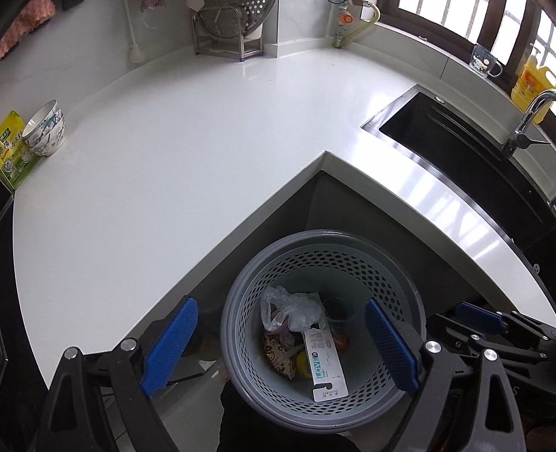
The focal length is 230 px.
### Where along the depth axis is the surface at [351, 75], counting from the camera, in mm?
453 mm.

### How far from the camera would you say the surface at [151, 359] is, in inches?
2.5 in.

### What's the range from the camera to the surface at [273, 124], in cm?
31.6 cm.

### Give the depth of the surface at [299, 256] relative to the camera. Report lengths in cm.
33.0 cm.

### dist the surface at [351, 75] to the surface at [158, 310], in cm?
60.1 cm.

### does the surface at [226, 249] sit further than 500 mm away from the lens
No.

